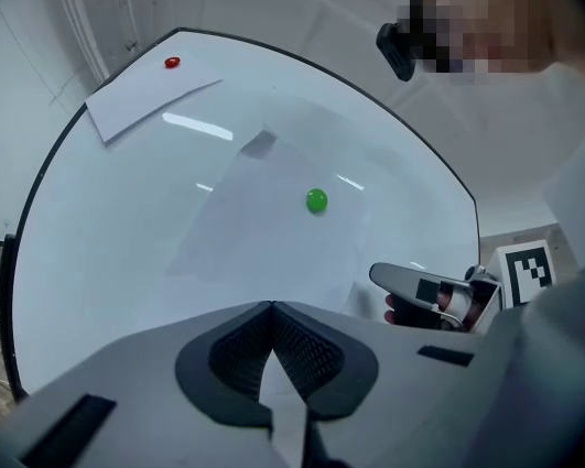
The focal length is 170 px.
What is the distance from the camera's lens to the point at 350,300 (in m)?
0.22

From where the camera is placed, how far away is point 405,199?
0.29 meters

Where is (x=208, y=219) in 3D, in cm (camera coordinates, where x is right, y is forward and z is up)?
(-9.2, 16.8, 1.5)

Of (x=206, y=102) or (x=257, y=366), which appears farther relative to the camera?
(x=206, y=102)

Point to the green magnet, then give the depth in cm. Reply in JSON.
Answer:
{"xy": [316, 202], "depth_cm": 21.0}

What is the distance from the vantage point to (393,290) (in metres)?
0.15

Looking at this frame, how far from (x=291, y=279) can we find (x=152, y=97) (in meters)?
0.33

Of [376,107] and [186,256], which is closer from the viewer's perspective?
[186,256]

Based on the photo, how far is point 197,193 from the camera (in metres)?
0.17

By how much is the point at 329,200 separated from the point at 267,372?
0.23 meters

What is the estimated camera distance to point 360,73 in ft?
3.14

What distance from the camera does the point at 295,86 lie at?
0.24 m

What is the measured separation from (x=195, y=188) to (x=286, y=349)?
0.18 metres

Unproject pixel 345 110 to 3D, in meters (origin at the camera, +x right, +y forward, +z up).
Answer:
(0.108, 0.268, 0.236)

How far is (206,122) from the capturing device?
0.579 ft

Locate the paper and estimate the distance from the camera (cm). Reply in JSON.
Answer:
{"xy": [255, 213], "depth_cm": 18.7}

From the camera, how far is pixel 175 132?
16.1 cm

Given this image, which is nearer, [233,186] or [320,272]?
[233,186]

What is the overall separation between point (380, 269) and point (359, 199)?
0.388 feet
